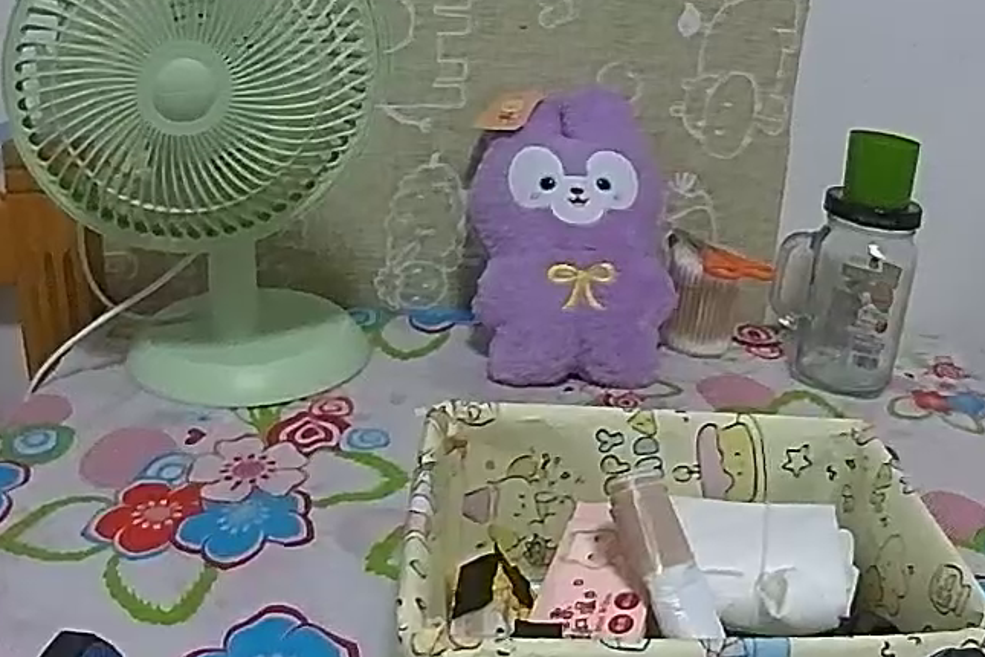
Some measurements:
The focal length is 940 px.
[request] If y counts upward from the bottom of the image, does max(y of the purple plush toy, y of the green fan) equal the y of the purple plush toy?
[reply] no
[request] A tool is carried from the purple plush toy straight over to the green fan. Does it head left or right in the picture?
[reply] left
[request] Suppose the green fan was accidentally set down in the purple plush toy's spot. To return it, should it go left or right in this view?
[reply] left
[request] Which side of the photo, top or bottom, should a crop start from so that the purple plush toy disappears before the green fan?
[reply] bottom
